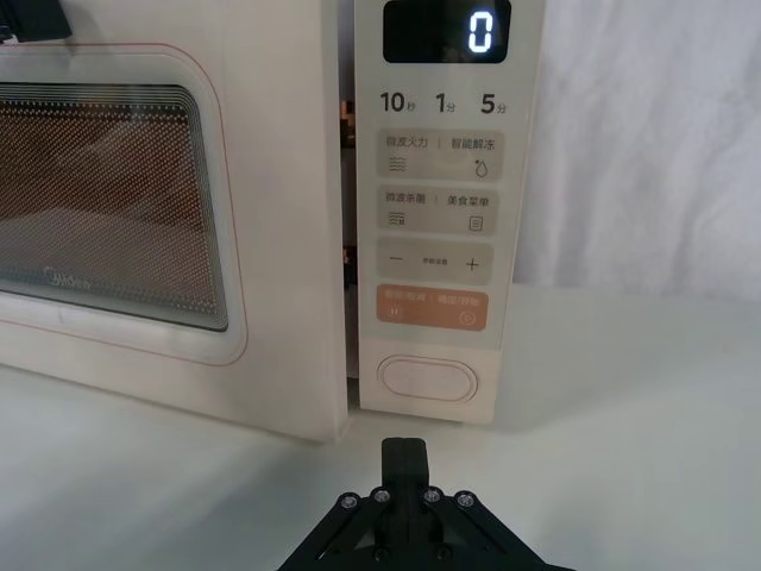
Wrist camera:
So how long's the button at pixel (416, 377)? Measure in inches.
At its longest, the button at pixel (416, 377) measures roughly 2.2 in.
